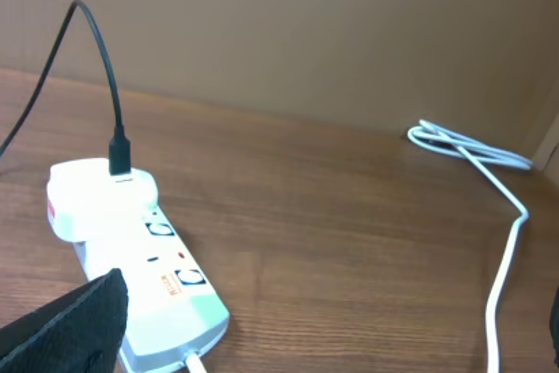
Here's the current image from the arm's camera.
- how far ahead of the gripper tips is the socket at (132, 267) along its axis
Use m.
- 0.158 meters from the fingertips.
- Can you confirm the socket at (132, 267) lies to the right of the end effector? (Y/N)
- N
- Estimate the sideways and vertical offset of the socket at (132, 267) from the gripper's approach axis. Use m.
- Go 0.140 meters to the left and 0.131 meters down.
